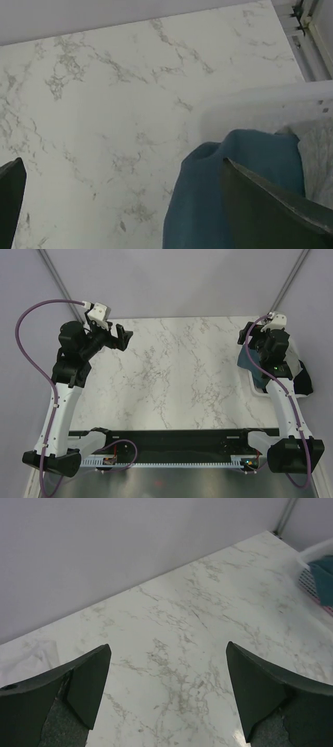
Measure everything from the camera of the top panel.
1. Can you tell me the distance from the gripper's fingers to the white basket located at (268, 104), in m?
~0.275 m
